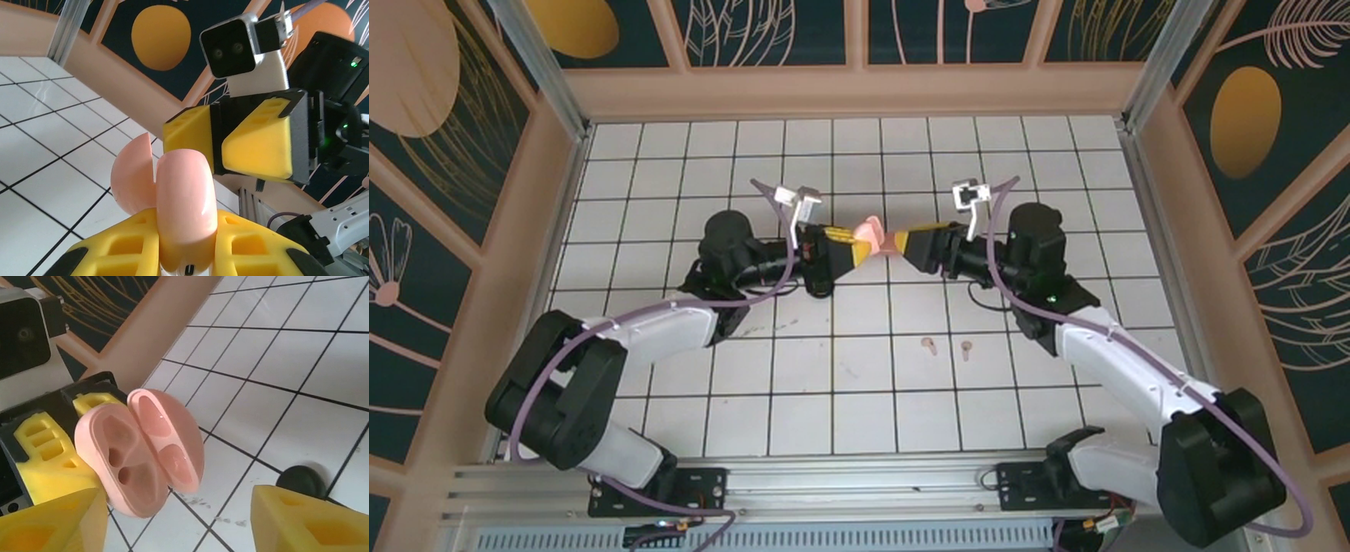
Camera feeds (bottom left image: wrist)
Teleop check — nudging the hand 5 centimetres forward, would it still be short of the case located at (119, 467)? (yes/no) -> no
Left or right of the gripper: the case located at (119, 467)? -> Going by the photo, left.
